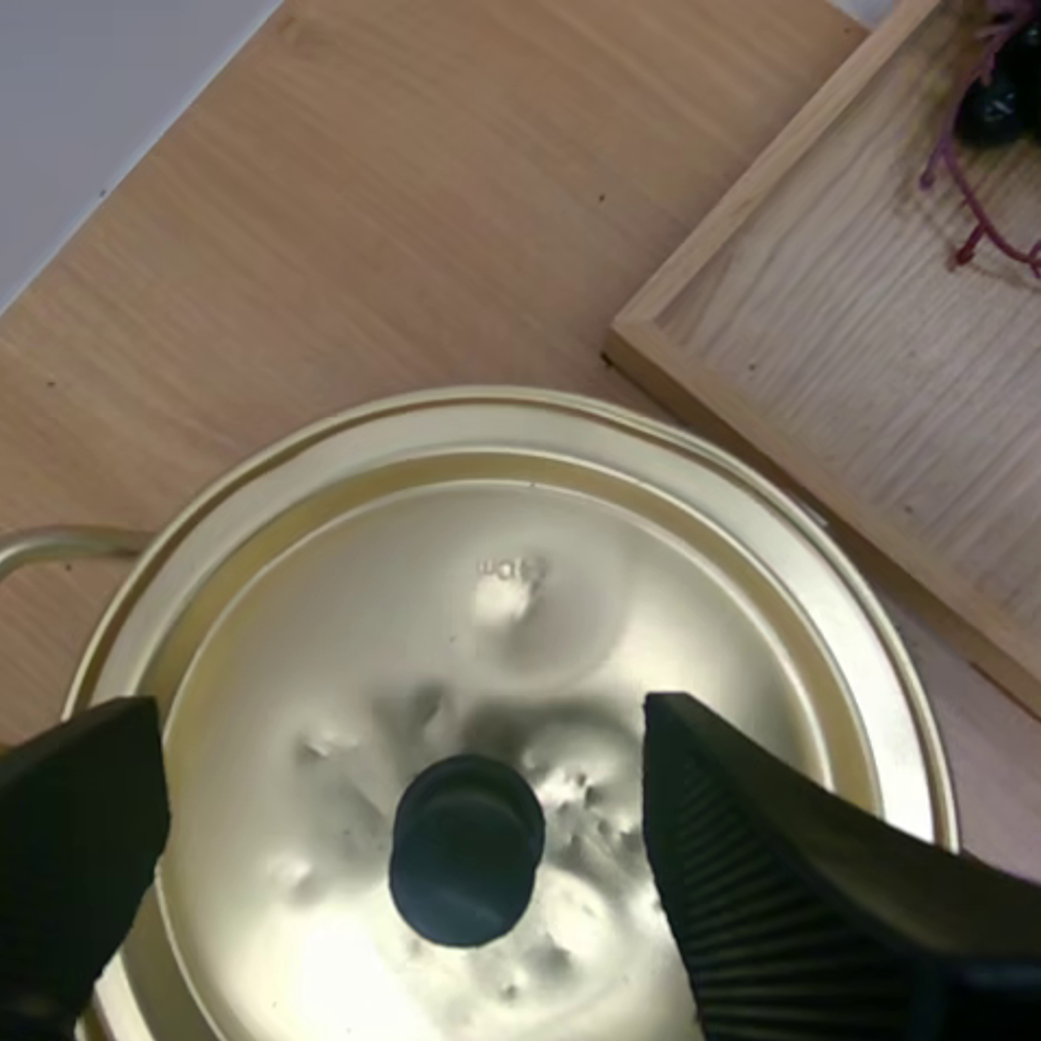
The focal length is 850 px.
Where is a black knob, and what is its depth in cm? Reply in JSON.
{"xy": [466, 848], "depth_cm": 13.2}
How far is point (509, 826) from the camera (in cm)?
13.5
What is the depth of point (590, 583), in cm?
16.6
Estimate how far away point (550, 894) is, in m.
0.154
